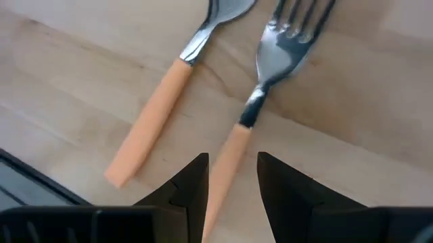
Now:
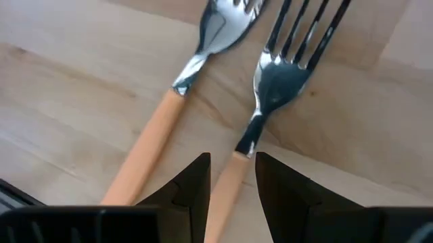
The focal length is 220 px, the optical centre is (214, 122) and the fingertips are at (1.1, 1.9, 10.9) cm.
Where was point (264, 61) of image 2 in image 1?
[267, 35]
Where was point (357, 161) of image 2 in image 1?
[356, 132]
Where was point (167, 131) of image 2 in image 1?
[171, 103]
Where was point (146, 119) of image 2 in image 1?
[151, 91]
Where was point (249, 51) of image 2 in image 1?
[256, 21]
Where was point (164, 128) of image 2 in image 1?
[168, 100]
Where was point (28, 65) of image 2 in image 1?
[39, 36]
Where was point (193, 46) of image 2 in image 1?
[203, 15]
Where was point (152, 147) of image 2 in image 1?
[156, 119]
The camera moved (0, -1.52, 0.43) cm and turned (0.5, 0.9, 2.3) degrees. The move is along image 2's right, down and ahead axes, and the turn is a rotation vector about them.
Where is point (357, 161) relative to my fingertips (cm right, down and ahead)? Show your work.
Match in image 1: (356, 132)
Lens distortion: small
Without the rotation = (356, 132) rotated by (-0.5, -0.9, -2.3) degrees = (352, 128)
Parallax in y = 128 - 161 = -33 px
Pixels from centre = 128 - 122 = 6 px
Depth = (focal length × move down - pixels from centre × move ahead) / parallax = (220 × (-1.52) - 6 × 0.43) / (-33) = (-334.4 - 2.58) / (-33) = -336.98 / (-33) = 10.2 cm
Right of the camera = (x - centre x) × depth / focal length = (357 - 214) × 10.2 / 220 = 6.6 cm
Down from the camera = (y - centre y) × depth / focal length = (161 - 122) × 10.2 / 220 = 1.8 cm
Offset = (right, down, depth) - fingertips = (6.6, 1.8, 10.2) - (1.1, 1.9, 10.9) = (5.5, -0.1, -0.7) cm
Between the fingers? no
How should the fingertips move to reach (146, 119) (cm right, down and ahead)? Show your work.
Match in image 1: (151, 91)
Lens distortion: small
Without the rotation = (151, 91) rotated by (-0.5, -0.9, -2.3) degrees = (146, 95)
Parallax in y = 95 - 119 = -24 px
Pixels from centre = 95 - 122 = -27 px
Depth = (focal length × move down - pixels from centre × move ahead) / parallax = (220 × (-1.52) - (-27) × 0.43) / (-24) = (-334.4 - (-11.61)) / (-24) = -322.79 / (-24) = 13.4 cm
Right of the camera = (x - centre x) × depth / focal length = (146 - 214) × 13.4 / 220 = -4.1 cm
Down from the camera = (y - centre y) × depth / focal length = (119 - 122) × 13.4 / 220 = -0.2 cm
Offset = (right, down, depth) - fingertips = (-4.1, -0.2, 13.4) - (1.1, 1.9, 10.9) = (-5.2, -2.1, 2.5) cm
Between the fingers? no
